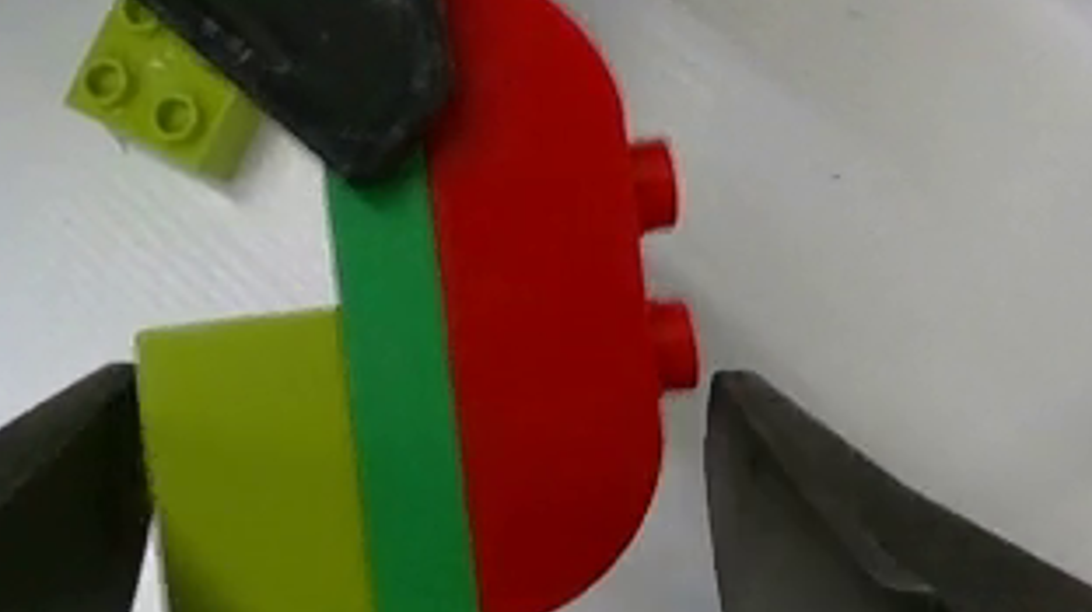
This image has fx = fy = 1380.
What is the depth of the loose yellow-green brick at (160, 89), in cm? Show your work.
True size ≈ 3.6 cm
Opposite edges: (91, 47), (252, 146)
Apparent size = sqrt((252 - 91)^2 + (146 - 47)^2) = 189 px
Depth = focal length * true size / apparent size = 1380 * 3.6 / 189 = 26.3 cm
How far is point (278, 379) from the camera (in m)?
0.13
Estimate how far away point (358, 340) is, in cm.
12.6
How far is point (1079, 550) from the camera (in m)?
0.25
